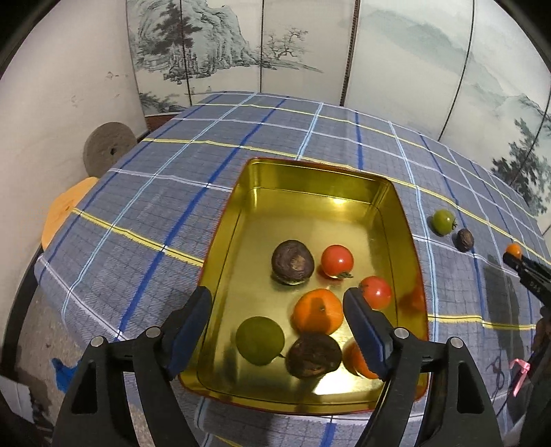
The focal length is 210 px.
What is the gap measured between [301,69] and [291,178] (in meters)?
0.87

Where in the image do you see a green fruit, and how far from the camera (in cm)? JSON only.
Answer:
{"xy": [260, 340], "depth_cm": 13.3}

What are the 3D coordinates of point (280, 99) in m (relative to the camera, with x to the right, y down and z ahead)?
(0.013, -0.381, 0.519)

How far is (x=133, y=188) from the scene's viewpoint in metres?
0.27

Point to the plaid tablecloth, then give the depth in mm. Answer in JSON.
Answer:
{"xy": [154, 206], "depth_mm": 249}

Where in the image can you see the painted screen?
(241, 51)

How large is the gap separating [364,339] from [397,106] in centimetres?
96.9

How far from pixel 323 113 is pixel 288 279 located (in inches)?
17.87

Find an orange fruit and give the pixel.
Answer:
(358, 357)

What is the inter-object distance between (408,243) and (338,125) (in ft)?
1.16

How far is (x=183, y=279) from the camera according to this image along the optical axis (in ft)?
0.63

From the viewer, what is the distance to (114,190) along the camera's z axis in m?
0.27

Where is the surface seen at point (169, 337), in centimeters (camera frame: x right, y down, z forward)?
(-4.2, 4.1, 6.8)

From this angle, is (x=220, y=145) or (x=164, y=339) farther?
(x=220, y=145)

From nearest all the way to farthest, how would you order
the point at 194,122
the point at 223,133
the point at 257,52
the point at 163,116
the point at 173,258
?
the point at 173,258
the point at 223,133
the point at 194,122
the point at 257,52
the point at 163,116

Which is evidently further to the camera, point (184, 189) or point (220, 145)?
point (220, 145)

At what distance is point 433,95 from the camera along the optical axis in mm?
558

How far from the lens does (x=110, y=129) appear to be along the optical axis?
985mm

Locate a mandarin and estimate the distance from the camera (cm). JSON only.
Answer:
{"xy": [318, 311], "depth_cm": 14.7}

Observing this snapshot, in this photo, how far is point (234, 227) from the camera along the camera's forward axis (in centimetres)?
21.8

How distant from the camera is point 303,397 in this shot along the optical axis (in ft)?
0.43

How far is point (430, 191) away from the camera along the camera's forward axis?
30.0 cm

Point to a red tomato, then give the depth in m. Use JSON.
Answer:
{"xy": [338, 260], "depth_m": 0.182}
